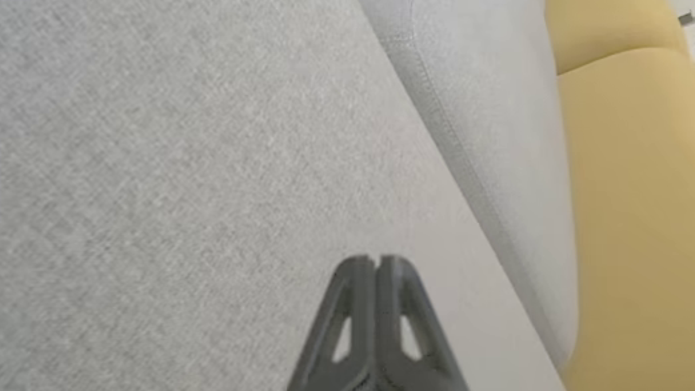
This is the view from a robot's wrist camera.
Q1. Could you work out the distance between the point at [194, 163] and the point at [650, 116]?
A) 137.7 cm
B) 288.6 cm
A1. A

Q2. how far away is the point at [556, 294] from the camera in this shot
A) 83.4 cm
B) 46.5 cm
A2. A

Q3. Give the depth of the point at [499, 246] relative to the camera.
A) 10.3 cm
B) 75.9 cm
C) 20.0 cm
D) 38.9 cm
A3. B

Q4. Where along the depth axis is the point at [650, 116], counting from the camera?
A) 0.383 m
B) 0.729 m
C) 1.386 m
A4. C

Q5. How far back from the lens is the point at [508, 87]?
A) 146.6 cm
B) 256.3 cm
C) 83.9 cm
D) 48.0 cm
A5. C

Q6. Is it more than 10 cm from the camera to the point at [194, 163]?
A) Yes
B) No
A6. A

